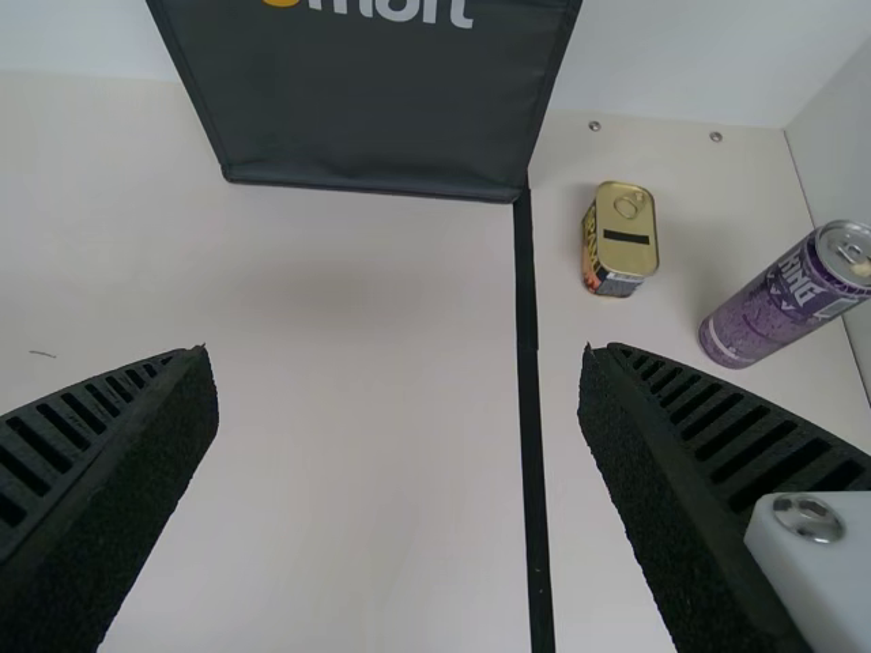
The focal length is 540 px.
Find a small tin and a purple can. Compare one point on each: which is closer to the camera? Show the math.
Small tin: at (625, 238), depth: about 47.9 cm
Purple can: at (783, 304), depth: about 39.2 cm
Comparison: 39.2 < 47.9
Answer: purple can
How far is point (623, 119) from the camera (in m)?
0.608
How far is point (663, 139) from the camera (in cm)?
59.9
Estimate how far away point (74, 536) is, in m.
0.068
